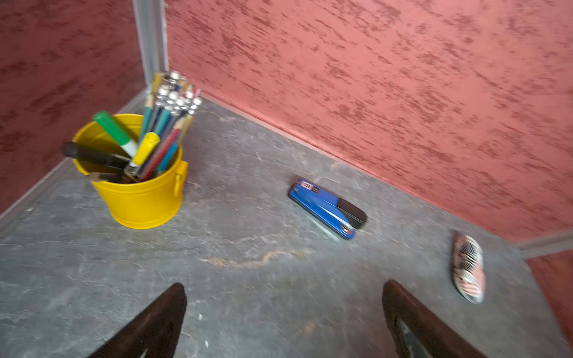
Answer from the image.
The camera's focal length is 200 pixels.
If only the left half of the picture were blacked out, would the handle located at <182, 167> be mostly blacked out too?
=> yes
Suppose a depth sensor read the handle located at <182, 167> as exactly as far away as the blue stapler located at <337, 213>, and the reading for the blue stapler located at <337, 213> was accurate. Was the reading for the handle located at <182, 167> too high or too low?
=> too high
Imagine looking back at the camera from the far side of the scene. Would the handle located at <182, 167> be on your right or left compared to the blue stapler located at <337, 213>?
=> right
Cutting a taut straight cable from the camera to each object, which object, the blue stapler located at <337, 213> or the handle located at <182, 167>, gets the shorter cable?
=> the handle
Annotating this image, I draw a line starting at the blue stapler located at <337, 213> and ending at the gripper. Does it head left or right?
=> left
